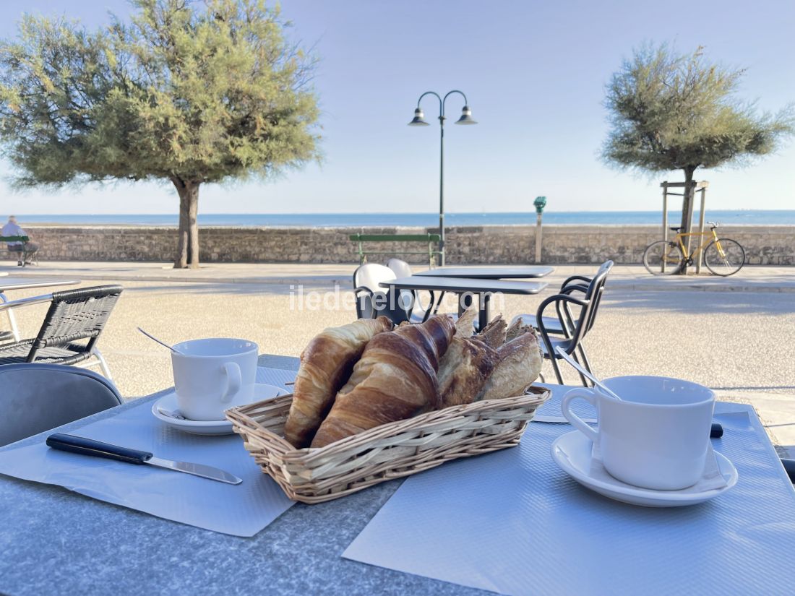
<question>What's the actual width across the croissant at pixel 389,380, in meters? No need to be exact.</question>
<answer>0.07 meters</answer>
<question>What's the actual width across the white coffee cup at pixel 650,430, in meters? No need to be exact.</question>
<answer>0.09 meters</answer>
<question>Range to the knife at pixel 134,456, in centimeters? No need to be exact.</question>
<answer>68 centimeters</answer>
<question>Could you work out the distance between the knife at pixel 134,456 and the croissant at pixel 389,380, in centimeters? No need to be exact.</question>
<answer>24 centimeters</answer>
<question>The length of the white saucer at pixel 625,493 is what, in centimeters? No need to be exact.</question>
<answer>14 centimeters</answer>
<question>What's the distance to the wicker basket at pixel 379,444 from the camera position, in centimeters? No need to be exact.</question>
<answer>61 centimeters</answer>
